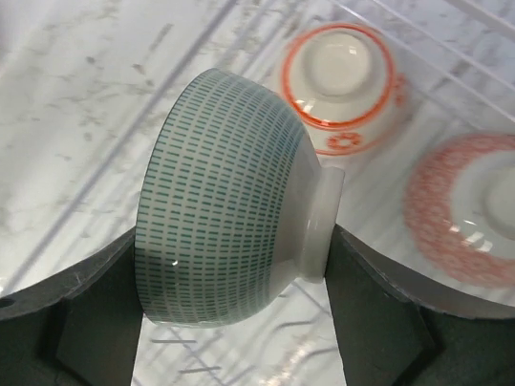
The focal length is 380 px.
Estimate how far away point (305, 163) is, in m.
0.135
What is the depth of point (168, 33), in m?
0.387
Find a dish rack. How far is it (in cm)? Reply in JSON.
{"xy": [274, 360], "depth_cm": 33.4}
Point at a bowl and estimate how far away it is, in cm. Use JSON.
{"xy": [478, 193], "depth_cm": 23.4}
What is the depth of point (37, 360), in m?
0.065
